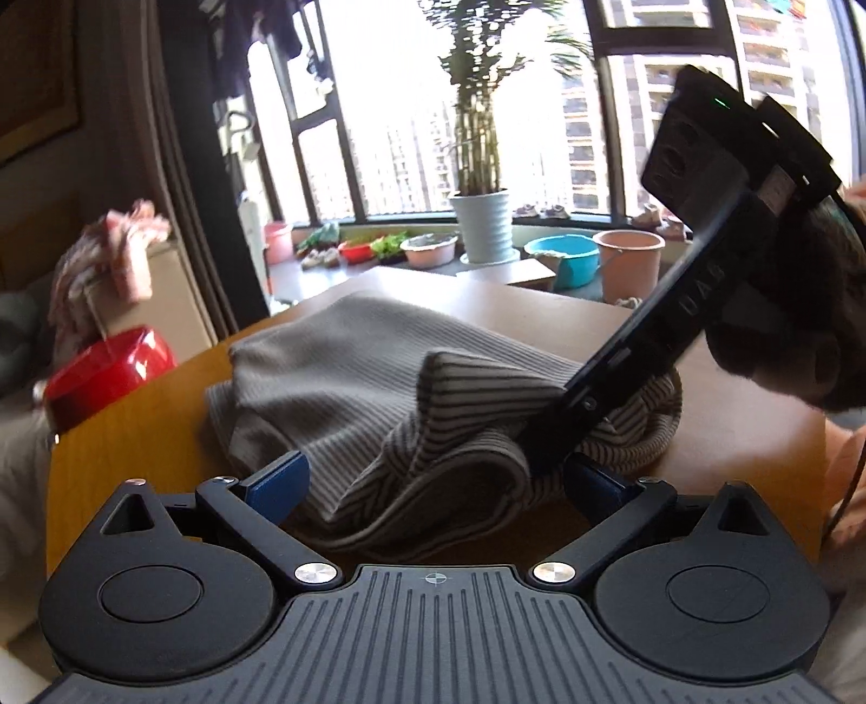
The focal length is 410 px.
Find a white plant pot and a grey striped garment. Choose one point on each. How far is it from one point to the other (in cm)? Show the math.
White plant pot: at (482, 216), depth ~ 187.4 cm
Grey striped garment: at (419, 453), depth ~ 14.2 cm
Gap across the image ~ 75.5 cm
Depth gap = 187.4 - 14.2 = 173.2 cm
Distance = sqrt(gap across the image**2 + depth gap**2) = sqrt(75.5**2 + 173.2**2) = 188.9 cm
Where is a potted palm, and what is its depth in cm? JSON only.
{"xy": [476, 64], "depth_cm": 160.6}
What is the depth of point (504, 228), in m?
1.922
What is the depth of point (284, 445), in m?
0.225
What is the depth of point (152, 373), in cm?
48.6
